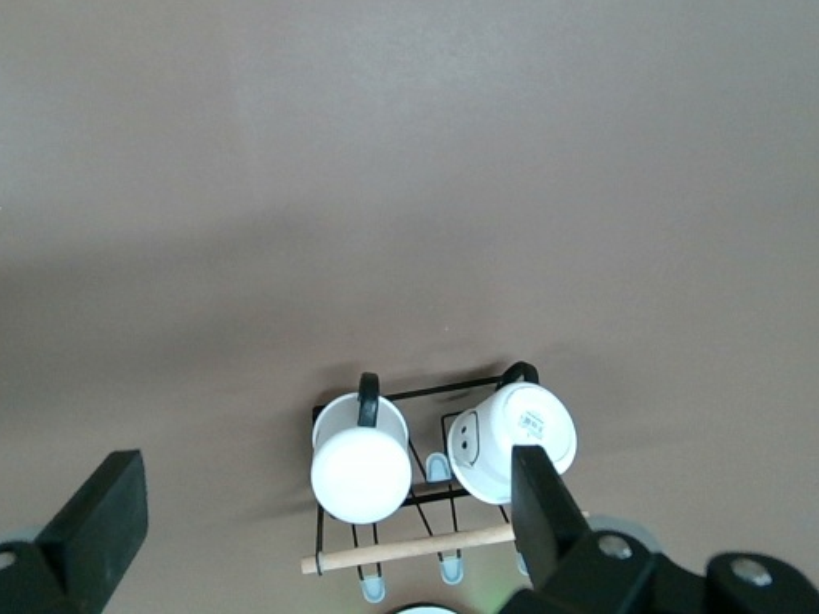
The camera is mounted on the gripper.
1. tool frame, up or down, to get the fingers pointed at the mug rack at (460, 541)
down
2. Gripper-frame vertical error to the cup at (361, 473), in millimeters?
190 millimeters down
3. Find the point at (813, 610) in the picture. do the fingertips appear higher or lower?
higher
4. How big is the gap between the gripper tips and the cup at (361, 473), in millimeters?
397 millimeters
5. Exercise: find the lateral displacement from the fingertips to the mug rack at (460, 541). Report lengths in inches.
3.6 inches right
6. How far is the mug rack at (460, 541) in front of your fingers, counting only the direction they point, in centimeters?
34.1 centimeters
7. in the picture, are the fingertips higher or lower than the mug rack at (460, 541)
higher
